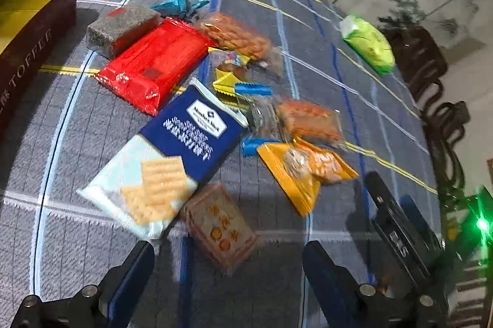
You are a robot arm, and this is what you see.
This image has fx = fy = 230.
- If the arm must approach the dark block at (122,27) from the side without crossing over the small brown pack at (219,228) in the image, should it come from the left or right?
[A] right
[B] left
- B
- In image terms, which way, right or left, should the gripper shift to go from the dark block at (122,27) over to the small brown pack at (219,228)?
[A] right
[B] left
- A
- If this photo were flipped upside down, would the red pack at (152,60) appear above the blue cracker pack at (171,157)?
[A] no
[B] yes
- A
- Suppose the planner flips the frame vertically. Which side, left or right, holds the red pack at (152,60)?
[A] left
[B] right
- A
